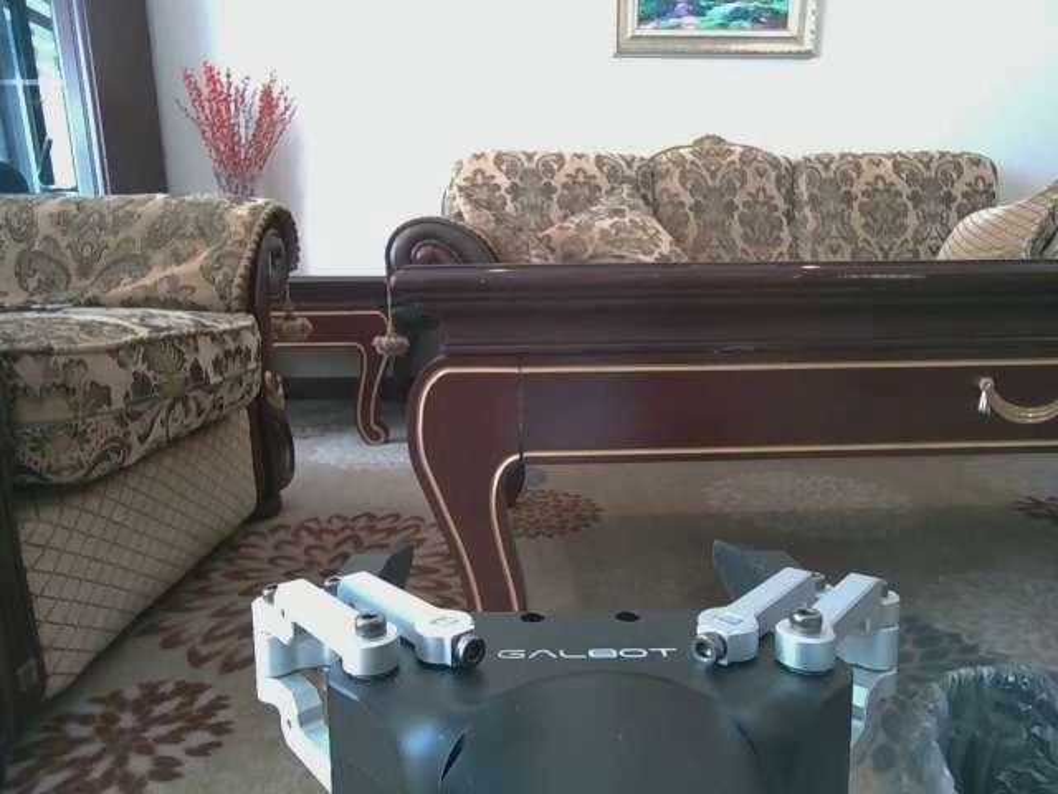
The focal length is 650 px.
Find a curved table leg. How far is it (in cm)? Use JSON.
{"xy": [465, 409], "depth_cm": 68.2}
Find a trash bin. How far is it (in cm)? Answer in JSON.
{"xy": [982, 735], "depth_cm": 37.0}
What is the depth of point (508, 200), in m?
2.315
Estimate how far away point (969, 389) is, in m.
0.697
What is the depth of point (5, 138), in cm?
222.0
